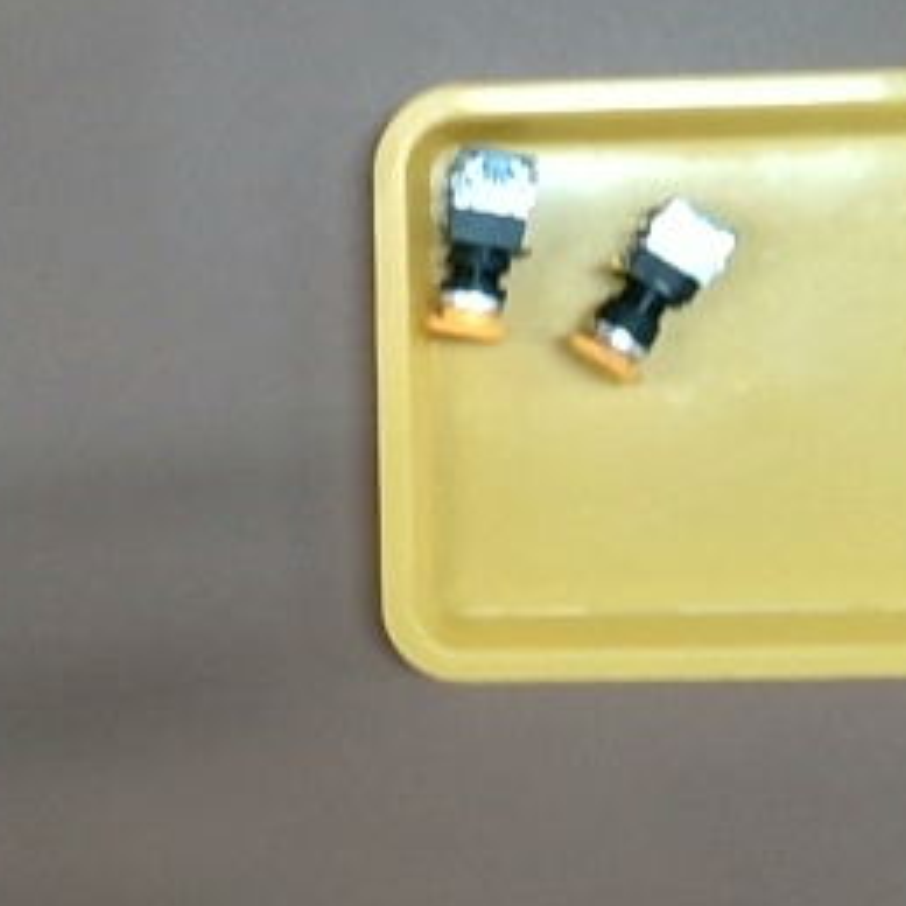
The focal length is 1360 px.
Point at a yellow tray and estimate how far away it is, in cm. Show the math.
Pixel: (865, 470)
Edge pixels: (769, 78), (779, 676)
Apparent size = √((779 − 769)² + (676 − 78)²) = 598 px
True size ≈ 26.4 cm
Depth = focal length × true size ÷ apparent size = 1360 × 26.4 ÷ 598 = 60.0 cm
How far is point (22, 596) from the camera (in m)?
0.66
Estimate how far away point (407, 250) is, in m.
0.59
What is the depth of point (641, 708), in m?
0.65
